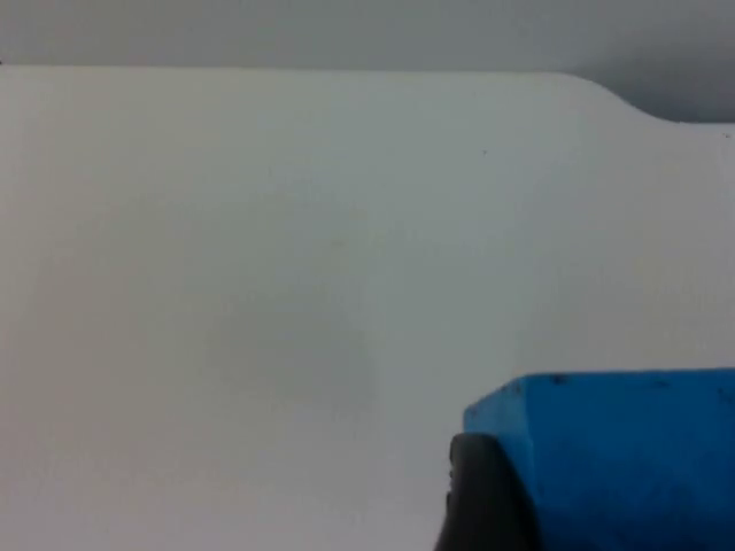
**Question:** Could you estimate how far the surface at x=22, y=297 is from the camera? A rough figure will do. Answer in a sentence.
**Answer:** It's 0.27 metres away.

**Question:** Depth of the surface at x=376, y=362 from the viewer? A rough figure will do. Tell me briefly.
**Answer:** Maybe 0.28 metres.

**Question:** I'd like to know the distance between the surface at x=376, y=362 and the surface at x=518, y=529. A rough figure will do. Answer in a sentence.
**Answer:** It comes to 0.20 metres.

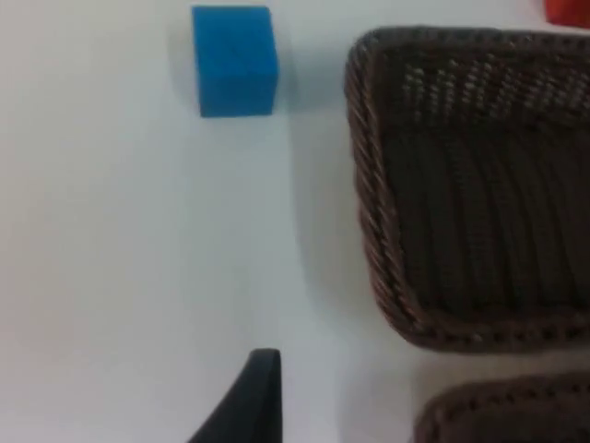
**Question:** Could you estimate how far the surface at x=172, y=161 is from the camera? A rough figure will do. Answer in a sentence.
**Answer:** It's 0.37 metres away.

**Question:** Depth of the surface at x=528, y=87 from the viewer? A rough figure will do. Tell me briefly.
**Answer:** Maybe 0.38 metres.

**Question:** I'd like to know the distance between the surface at x=328, y=44 and the surface at x=490, y=258. A rough figure will do. Answer in a sentence.
**Answer:** It comes to 0.19 metres.

